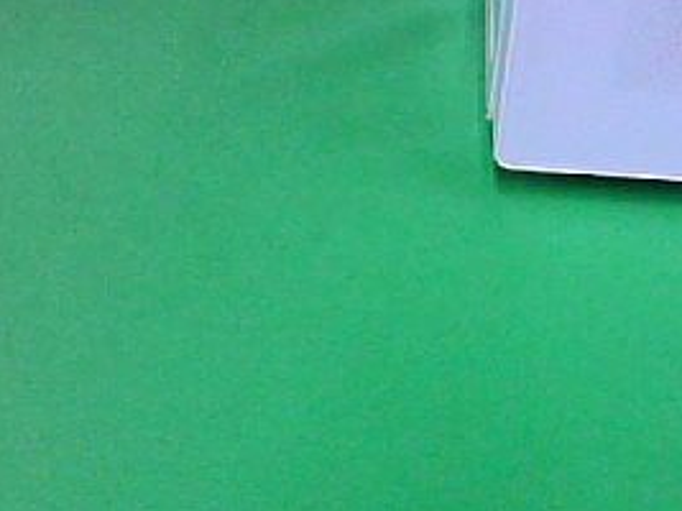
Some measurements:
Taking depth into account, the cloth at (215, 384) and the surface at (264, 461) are four centimetres apart.
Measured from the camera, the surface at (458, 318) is forty-five centimetres away.
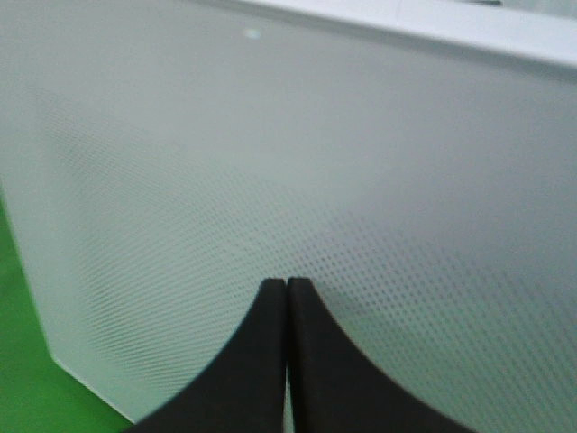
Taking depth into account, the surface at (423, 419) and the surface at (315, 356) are two centimetres apart.
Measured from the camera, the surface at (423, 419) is six centimetres away.
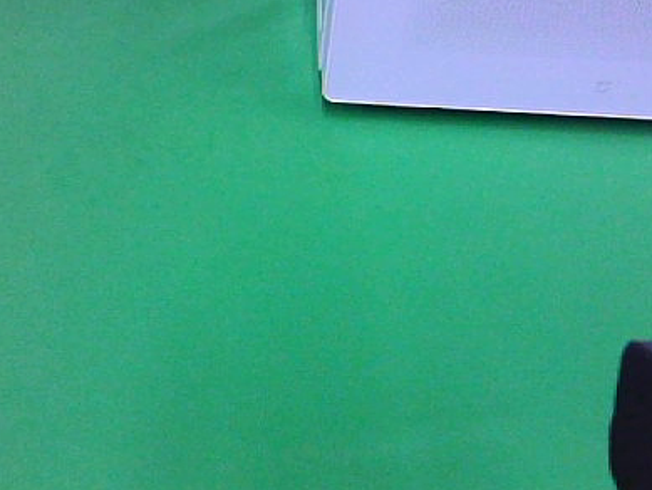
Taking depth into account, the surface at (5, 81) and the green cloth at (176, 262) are eighteen centimetres apart.
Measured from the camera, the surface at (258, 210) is forty-five centimetres away.
